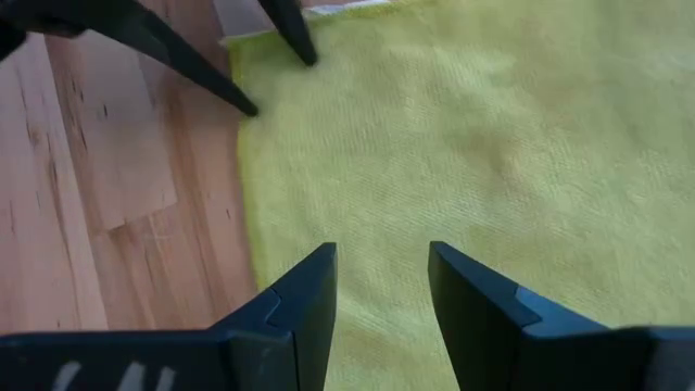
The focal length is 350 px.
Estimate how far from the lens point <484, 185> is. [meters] around 0.137 m
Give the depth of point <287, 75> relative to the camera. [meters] around 0.155 m
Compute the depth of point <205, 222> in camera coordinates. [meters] around 0.147 m
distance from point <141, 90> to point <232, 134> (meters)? around 0.052 m
